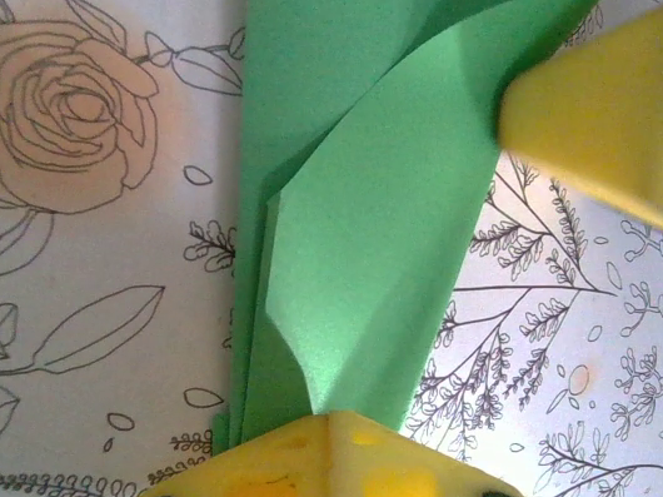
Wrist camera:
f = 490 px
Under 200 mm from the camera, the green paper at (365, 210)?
Yes.

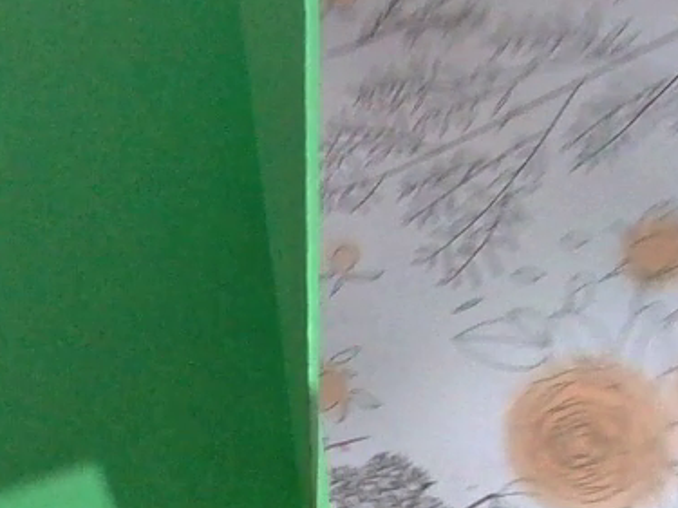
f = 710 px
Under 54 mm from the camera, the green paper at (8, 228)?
No.

